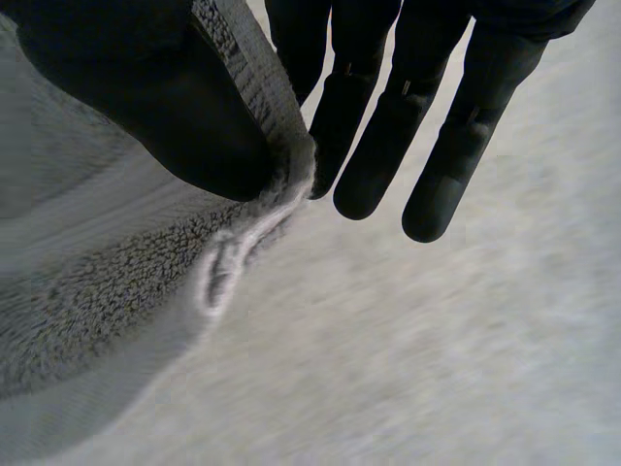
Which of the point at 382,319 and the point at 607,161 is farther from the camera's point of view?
the point at 607,161

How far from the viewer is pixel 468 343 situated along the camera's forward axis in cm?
66.2

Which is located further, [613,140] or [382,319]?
[613,140]

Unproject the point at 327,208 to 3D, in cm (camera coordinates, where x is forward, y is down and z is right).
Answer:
(58.2, -3.3, 3.1)

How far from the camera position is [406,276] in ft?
2.050

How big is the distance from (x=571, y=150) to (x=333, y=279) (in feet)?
1.829

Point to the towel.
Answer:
(107, 311)

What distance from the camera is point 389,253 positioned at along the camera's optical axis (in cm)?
61.6

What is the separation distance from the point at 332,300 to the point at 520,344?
387 millimetres

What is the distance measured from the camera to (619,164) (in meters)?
0.788

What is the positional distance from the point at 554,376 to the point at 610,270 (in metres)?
0.252

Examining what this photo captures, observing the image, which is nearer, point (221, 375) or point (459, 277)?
point (221, 375)

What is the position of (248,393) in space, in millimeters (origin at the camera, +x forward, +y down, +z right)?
(541, 232, -83)

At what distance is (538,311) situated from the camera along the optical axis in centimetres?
71.3

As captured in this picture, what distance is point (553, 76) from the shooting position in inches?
28.96

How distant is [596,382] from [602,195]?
375mm

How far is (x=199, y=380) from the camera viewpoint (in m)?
0.520

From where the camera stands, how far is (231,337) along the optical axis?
535mm
